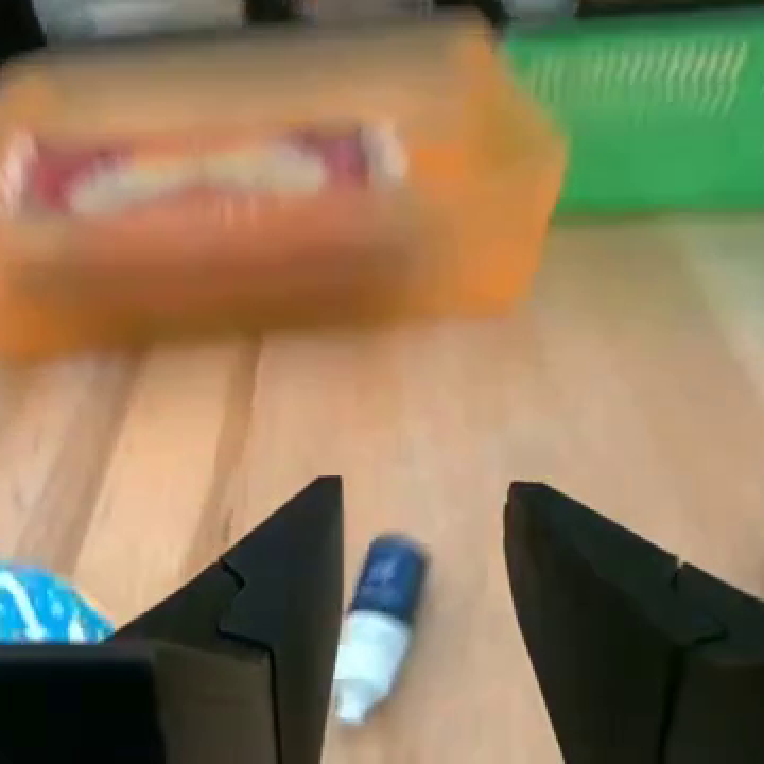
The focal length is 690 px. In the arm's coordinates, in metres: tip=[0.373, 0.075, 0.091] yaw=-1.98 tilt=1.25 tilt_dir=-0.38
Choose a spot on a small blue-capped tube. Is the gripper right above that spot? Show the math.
Small blue-capped tube: at (374, 605)
Where the gripper would land: (438, 742)
Gap right in the image ≈ -0.013 m
Gap up in the image ≈ 0.028 m
Image right, in the arm's axes = (cos(yaw), sin(yaw)) = (cos(-1.98), sin(-1.98)) = (-0.398, -0.917)
Image up, in the arm's axes = (-sin(yaw), cos(yaw)) = (0.917, -0.398)
Move = gap right · image right + gap up · image up = -0.013 · (-0.398, -0.917) + 0.028 · (0.917, -0.398) = (0.031, 0.001) m
Target = tip + move = (0.373, 0.075) + (0.031, 0.001) = (0.404, 0.076) m
Distance to move = √(0.031² + 0.001²) = 0.031 m
Lined up (within 0.02 m)? 0.031 ≥ 0.02, so no
